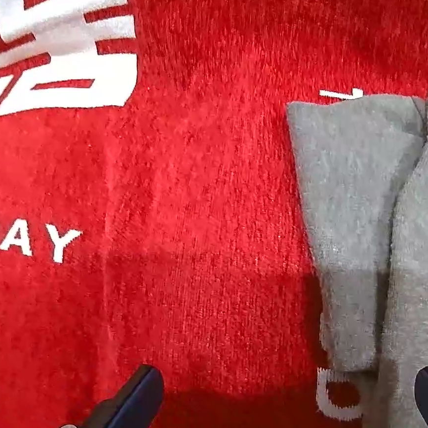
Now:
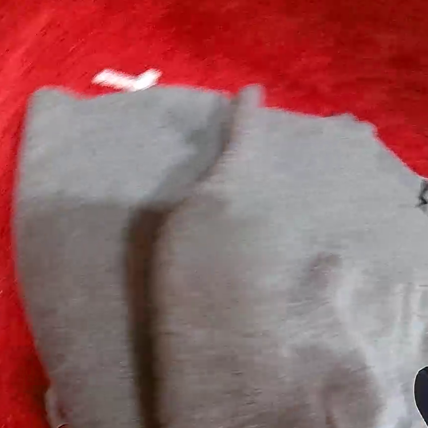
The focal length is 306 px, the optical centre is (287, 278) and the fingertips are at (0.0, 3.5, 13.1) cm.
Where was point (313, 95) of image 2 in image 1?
out of view
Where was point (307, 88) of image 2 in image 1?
out of view
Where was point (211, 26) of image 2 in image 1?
[386, 50]
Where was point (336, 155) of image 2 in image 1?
out of view
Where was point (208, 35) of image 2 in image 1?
[386, 56]
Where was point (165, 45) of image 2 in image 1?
[358, 67]
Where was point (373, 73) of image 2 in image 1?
out of view
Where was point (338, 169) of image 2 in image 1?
out of view
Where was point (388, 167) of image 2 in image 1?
out of view
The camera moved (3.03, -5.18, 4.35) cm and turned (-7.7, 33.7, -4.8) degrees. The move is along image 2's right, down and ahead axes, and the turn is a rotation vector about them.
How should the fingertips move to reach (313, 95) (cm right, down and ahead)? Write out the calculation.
In image 1: out of view, so can't triangulate
Estimated depth ≈ 17.9 cm
Right of the camera ≈ 1.7 cm
Down from the camera ≈ -12.3 cm
From the fingertips = (right, down, depth) - fingertips = (1.7, -12.3, 17.9) - (0.0, 3.5, 13.1) = (1.7, -15.8, 4.8) cm
Between the fingers? no
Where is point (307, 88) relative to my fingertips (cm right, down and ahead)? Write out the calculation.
In image 1: out of view, so can't triangulate
Estimated depth ≈ 17.4 cm
Right of the camera ≈ 1.3 cm
Down from the camera ≈ -12.5 cm
From the fingertips = (right, down, depth) - fingertips = (1.3, -12.5, 17.4) - (0.0, 3.5, 13.1) = (1.3, -16.0, 4.3) cm
Between the fingers? no
